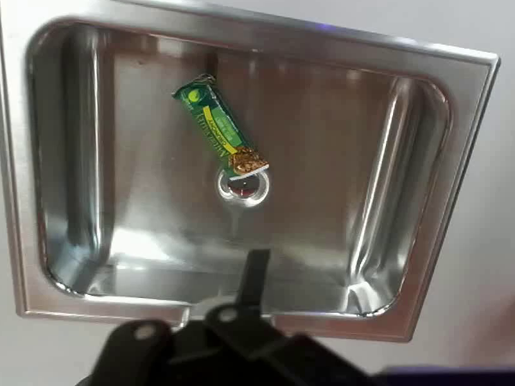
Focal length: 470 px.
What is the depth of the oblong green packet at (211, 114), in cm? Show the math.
Physical size ≈ 13.1 cm
Edge pixels: (190, 81), (249, 175)
Size in pixels = √((249 - 190)² + (175 - 81)²) = 111 px
Depth = focal length × physical size / size in pixels = 470 × 13.1 / 111 = 55.5 cm
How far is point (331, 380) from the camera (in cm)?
8.7
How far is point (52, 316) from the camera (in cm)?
55.4
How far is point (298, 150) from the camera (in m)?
0.602
